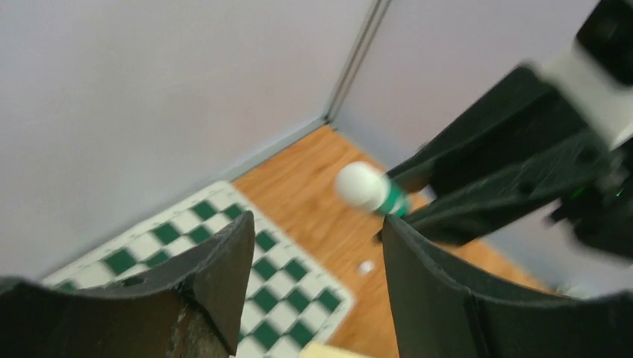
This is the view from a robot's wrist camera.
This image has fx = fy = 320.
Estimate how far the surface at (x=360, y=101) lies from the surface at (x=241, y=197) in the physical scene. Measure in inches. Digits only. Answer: 16.7
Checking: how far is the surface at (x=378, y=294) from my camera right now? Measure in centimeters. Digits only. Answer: 57.1
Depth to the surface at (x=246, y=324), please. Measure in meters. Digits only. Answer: 0.464
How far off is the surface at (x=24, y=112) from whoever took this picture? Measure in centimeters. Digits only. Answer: 28.3
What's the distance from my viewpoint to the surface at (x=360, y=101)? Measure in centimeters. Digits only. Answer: 85.1
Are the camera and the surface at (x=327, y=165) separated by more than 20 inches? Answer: Yes.
